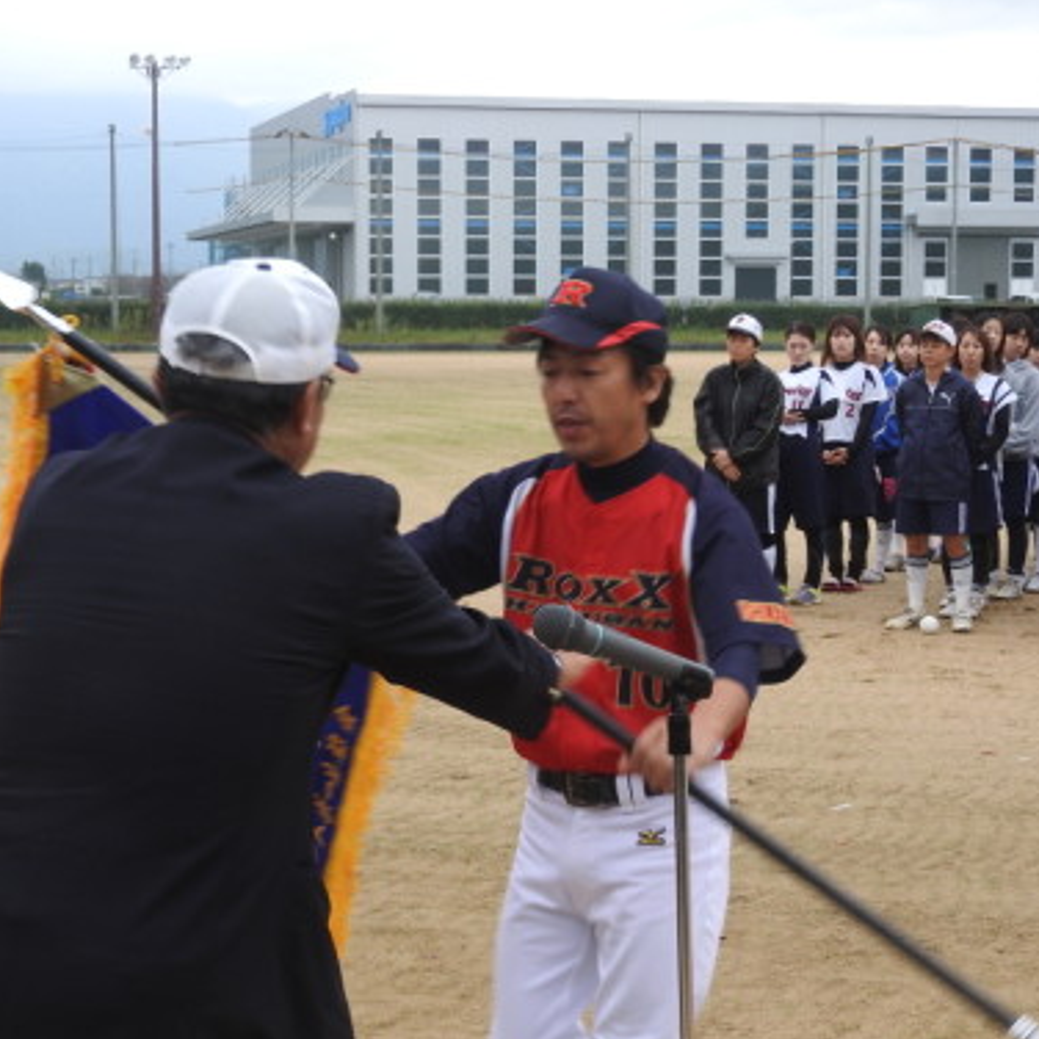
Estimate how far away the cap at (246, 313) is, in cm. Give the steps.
Opposite edges: (159, 321), (340, 320)
Physical span ~ 19.4 cm
Span in the image = sqrt((340 - 159)**2 + (321 - 320)**2) = 181 px
Focal length ~ 2870 px
Distance = focal length * physical span / span in the image = 2870 * 19.4 / 181 = 307.6 cm
